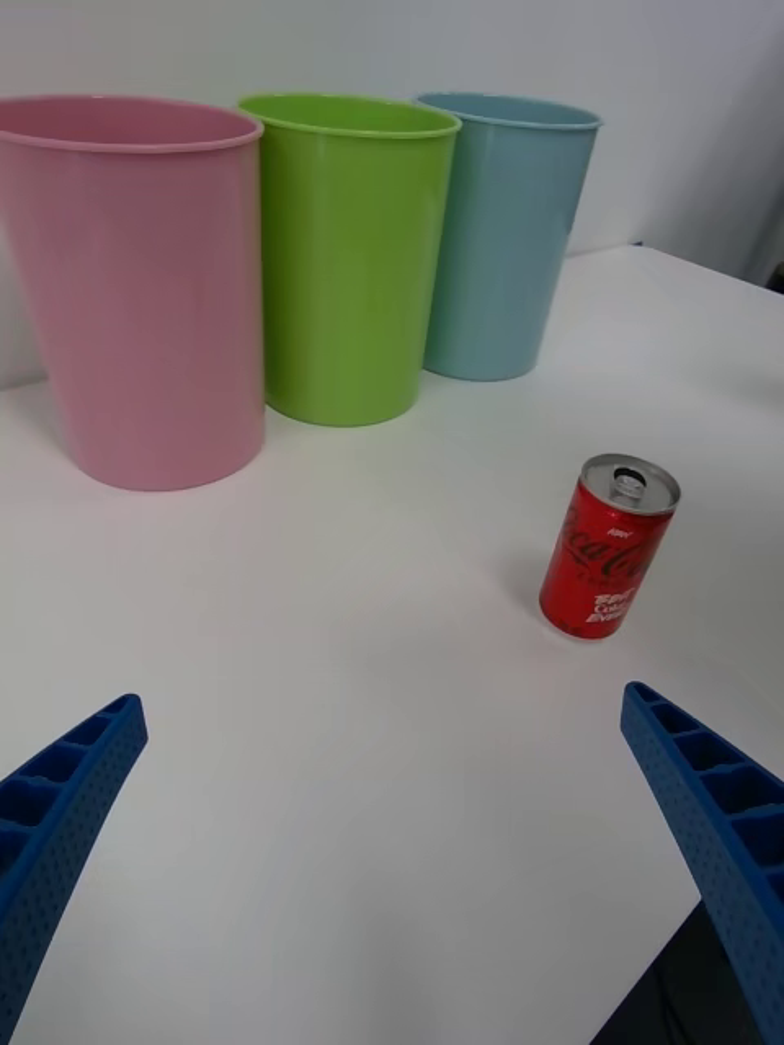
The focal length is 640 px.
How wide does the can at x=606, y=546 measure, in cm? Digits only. 5.1
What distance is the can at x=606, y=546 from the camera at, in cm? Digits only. 33.6
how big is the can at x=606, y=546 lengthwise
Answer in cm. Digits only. 11.0
